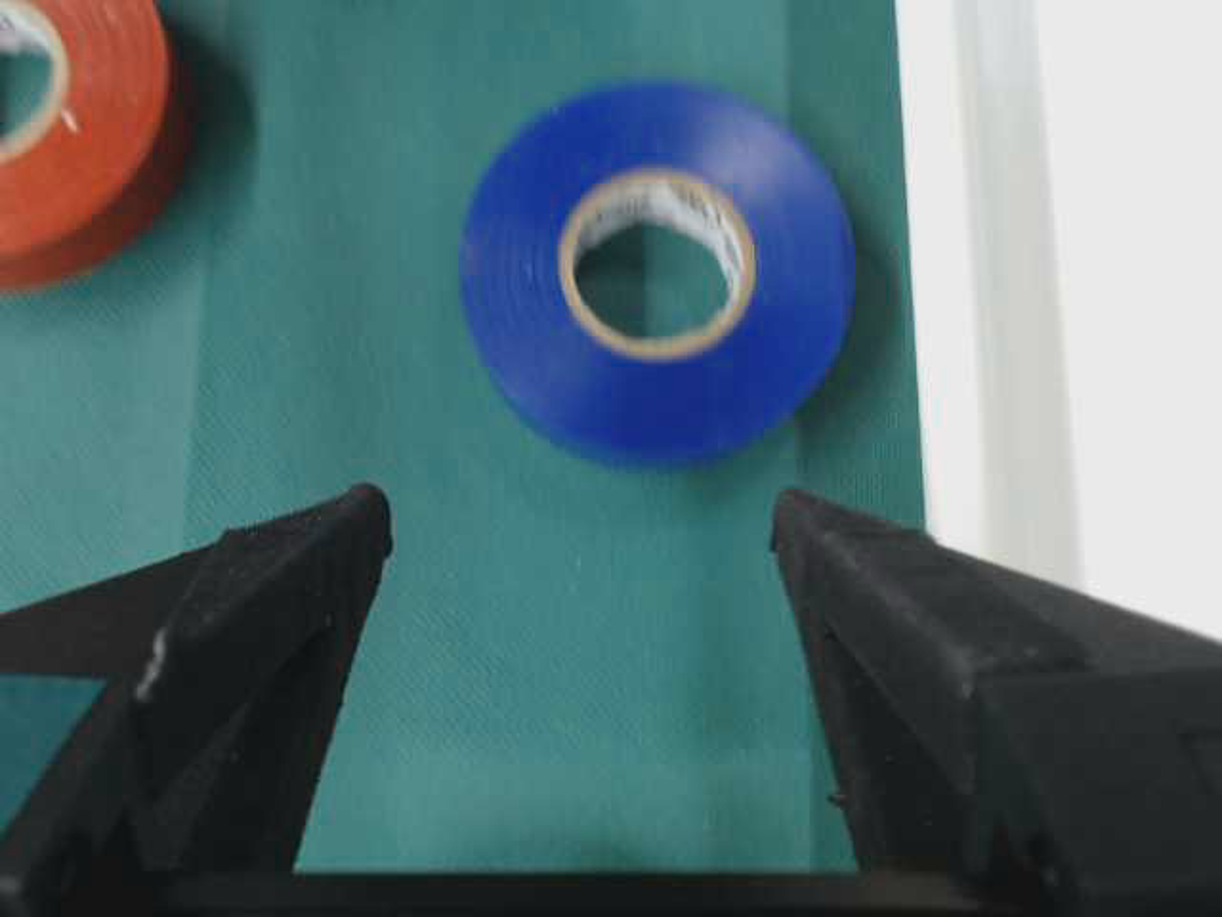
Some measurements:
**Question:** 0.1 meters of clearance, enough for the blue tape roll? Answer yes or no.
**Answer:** yes

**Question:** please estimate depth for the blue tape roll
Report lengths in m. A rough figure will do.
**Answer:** 0.23 meters

